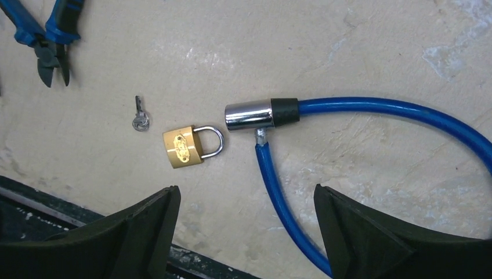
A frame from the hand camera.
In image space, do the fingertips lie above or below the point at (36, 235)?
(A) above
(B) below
A
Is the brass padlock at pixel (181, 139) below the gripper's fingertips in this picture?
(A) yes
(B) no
B
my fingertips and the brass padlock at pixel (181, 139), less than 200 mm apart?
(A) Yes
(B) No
A
